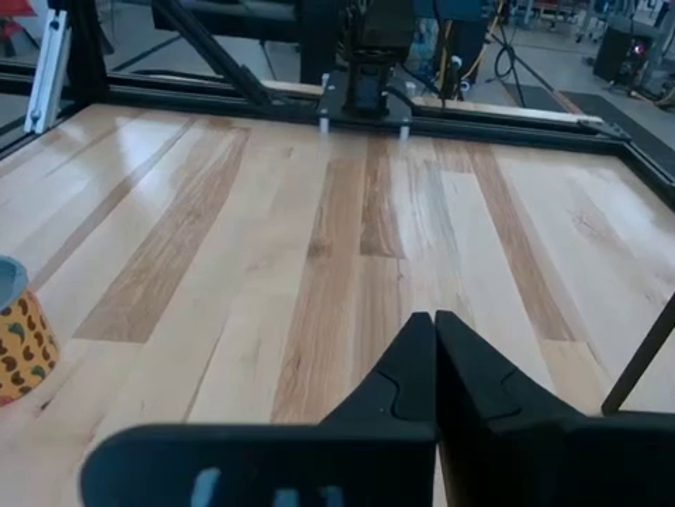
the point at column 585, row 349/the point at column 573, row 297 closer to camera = point at column 585, row 349
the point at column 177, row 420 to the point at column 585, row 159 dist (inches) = 22.8
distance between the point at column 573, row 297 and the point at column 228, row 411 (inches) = 10.7
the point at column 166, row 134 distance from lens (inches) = 22.4
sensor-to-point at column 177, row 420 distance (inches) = 10.0
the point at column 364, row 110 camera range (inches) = 24.0
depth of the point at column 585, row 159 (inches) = 23.1
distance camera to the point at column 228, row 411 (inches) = 10.2
